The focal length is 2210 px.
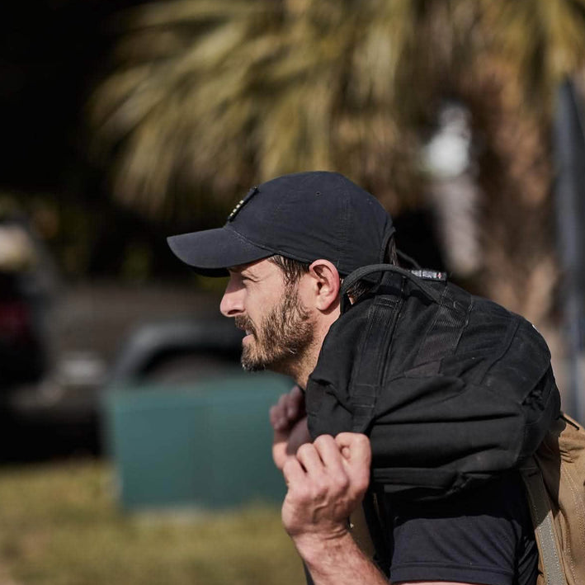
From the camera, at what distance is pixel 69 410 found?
1667 centimetres

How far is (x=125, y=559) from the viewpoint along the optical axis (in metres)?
12.0

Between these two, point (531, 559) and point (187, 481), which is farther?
point (187, 481)

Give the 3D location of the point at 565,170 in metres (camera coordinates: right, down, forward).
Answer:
(1.03, -0.46, 8.31)

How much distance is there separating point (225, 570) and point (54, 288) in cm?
607

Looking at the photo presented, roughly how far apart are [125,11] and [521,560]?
18.0 m

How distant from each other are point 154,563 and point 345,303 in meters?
7.98

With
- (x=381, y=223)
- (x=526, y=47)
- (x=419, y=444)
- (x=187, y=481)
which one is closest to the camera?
(x=419, y=444)

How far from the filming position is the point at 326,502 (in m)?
3.47

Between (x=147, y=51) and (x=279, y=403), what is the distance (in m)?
9.35

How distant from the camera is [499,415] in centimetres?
338

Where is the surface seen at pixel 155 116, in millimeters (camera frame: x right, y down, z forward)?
(-814, -1044, 13117)

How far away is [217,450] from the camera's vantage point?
534 inches

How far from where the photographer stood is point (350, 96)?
11.8 metres

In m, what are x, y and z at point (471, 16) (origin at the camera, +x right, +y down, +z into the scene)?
(0.94, -1.44, 11.54)

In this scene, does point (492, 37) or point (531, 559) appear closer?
point (531, 559)

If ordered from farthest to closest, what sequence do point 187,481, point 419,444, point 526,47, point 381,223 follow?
point 187,481 > point 526,47 > point 381,223 > point 419,444

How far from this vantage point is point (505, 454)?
11.0ft

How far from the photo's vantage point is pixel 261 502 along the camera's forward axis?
44.7 feet

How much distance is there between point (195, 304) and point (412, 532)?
42.0 feet

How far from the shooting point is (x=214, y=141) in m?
12.4

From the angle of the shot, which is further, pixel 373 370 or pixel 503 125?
pixel 503 125

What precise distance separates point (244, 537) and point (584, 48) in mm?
3585
